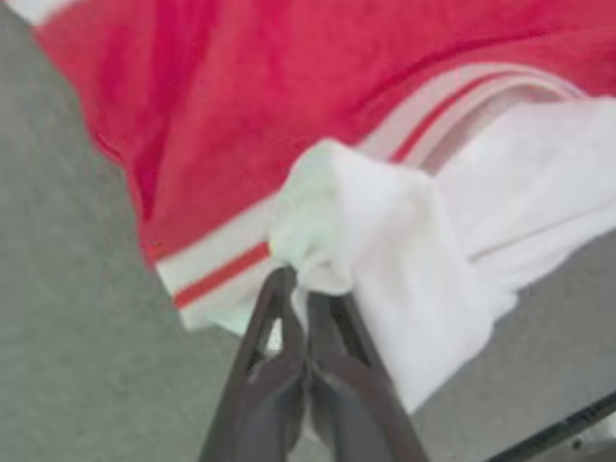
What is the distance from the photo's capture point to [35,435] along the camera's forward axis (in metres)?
0.162

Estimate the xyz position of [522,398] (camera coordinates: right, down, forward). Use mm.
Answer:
(70, 55, 185)

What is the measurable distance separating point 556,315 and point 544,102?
70 mm

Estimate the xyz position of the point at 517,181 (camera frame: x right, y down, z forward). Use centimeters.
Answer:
(5.7, -1.4, 15.0)

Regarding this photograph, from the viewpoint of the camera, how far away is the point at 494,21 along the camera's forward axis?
163 mm

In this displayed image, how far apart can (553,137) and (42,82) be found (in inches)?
5.43

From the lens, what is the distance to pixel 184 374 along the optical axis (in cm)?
16.5

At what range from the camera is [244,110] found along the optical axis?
15.0 centimetres

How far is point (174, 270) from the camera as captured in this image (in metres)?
0.153

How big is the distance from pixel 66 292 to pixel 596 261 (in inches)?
6.38

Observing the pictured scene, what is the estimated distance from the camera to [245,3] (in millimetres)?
147

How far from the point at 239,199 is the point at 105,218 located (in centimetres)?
3.7

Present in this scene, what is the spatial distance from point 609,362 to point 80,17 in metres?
0.195

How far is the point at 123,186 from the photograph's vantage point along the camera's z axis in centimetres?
15.0

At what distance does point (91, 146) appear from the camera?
147 millimetres

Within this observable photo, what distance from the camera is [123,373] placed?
0.162 m

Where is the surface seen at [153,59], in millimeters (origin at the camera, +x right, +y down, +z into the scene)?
(-41, -46, 145)

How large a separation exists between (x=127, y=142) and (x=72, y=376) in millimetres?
69
